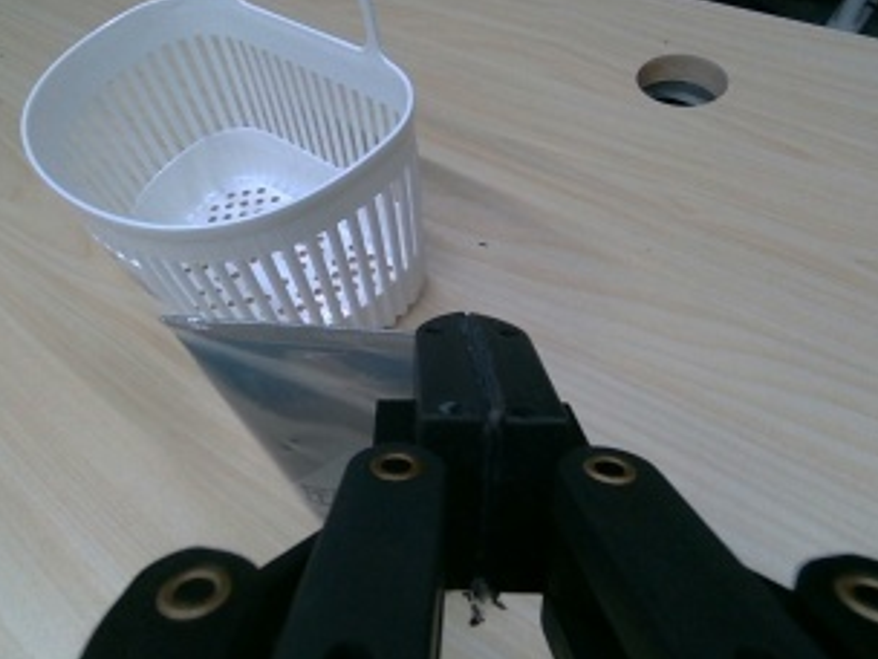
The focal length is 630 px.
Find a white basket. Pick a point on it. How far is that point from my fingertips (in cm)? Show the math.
Where the fingertips would meet: pixel (453, 354), depth ≈ 11.2 cm
White basket: pixel (218, 122), depth ≈ 33.0 cm
Ahead = object depth − fingertip depth = 33.0 − 11.2 = 21.8 cm
Right of the fingertips ≈ -10.6 cm
Down from the fingertips ≈ -10.9 cm
Total distance = √(ahead² + right² + down²) = √(21.8² + (-10.6)² + (-10.9)²) = 26.6 cm
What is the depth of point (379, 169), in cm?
20.8
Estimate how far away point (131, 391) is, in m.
0.284
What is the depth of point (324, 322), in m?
0.249
